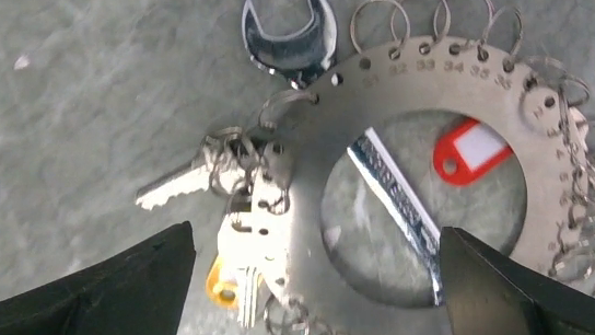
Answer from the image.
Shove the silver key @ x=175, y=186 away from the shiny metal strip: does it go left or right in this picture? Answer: left
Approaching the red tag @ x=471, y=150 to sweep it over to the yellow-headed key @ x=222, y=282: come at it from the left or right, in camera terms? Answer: right
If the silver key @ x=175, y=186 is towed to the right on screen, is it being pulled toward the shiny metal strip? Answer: yes
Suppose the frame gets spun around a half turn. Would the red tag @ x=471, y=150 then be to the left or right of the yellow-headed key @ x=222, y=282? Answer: left
